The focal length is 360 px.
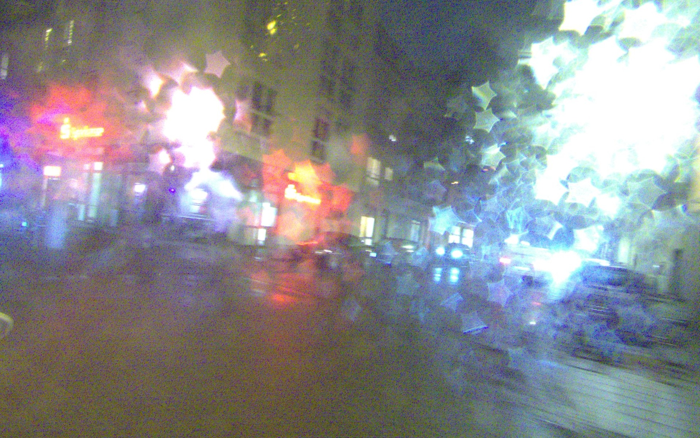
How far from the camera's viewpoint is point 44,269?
7.27 m

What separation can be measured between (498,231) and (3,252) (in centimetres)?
5397

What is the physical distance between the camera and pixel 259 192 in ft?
43.5

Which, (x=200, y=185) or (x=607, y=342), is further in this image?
(x=200, y=185)

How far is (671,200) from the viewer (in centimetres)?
2312

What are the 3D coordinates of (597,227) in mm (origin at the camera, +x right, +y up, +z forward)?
(5528, 18, 8099)

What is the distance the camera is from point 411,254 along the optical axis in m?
19.5

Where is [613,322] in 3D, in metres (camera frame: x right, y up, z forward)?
(4.49, -1.55, 6.17)

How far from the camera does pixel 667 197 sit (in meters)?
23.8

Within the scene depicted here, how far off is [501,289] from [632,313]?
27.2 ft

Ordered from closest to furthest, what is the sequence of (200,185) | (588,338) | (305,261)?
(588,338) < (305,261) < (200,185)

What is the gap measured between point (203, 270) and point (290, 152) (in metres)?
5.94

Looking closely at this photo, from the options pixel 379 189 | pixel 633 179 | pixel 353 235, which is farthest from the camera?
pixel 633 179

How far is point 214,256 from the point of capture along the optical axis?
38.6ft

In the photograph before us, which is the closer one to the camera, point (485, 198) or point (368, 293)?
point (368, 293)

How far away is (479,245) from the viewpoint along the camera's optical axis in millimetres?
52832

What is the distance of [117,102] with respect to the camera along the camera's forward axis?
13.2 metres

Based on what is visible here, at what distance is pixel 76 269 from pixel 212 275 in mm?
2734

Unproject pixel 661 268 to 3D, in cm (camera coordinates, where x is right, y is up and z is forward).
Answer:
(1912, -235, 2217)

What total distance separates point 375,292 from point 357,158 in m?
9.89

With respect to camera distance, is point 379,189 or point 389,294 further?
point 379,189

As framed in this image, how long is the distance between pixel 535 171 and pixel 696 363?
37.5 metres

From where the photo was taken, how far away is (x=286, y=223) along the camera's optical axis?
17.6 metres
